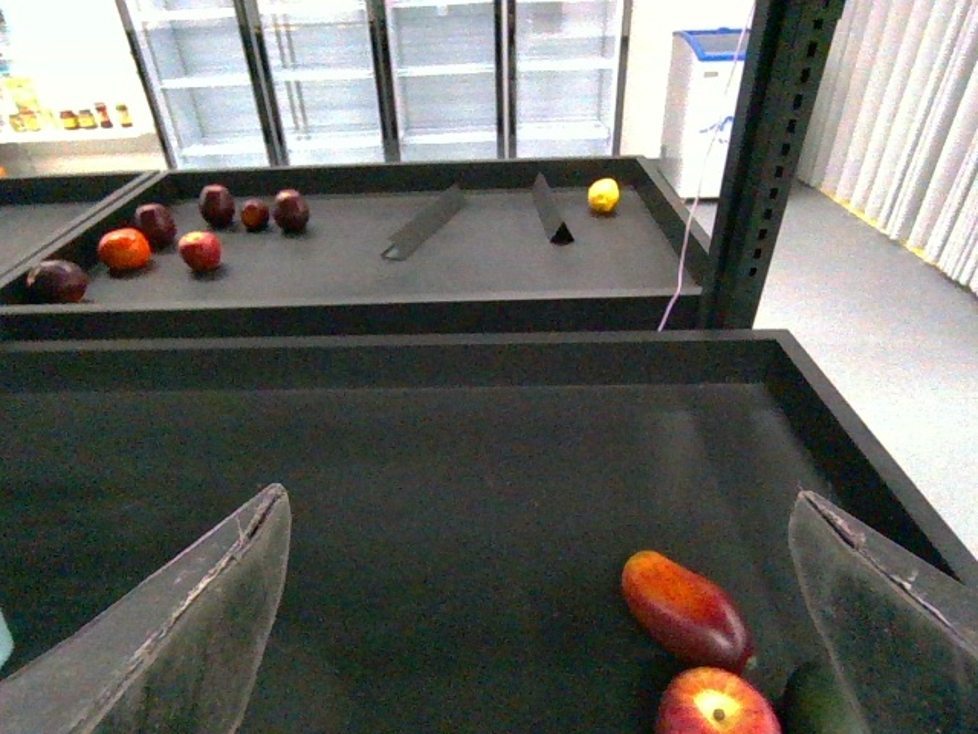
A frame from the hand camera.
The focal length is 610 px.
If every pixel's x were replaced by width minus x, which side would the elongated orange-red fruit at [686, 610] land on, right or left?
Left
Should the camera pan left to bring the elongated orange-red fruit at [686, 610] to the centre of the shot?
No
